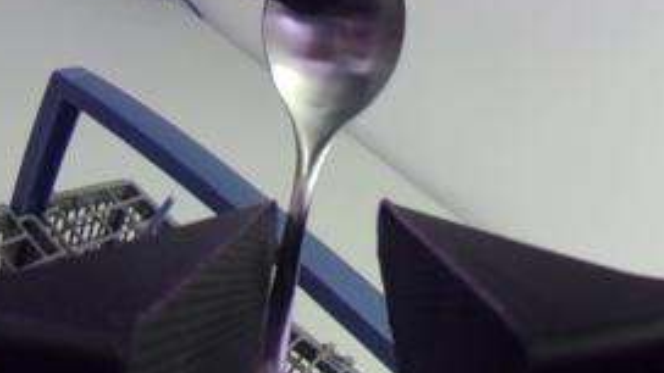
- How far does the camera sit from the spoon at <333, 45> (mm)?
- Roughly 110 mm from the viewpoint.
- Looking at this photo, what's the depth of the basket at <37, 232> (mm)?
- Somewhere near 251 mm.
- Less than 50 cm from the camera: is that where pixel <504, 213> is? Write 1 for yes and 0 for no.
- 0
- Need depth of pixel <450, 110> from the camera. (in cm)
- Approximately 75.1 cm.
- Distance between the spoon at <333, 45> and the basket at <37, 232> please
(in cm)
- Somewhere around 21.1 cm.
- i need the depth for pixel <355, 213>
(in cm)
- About 65.6 cm.
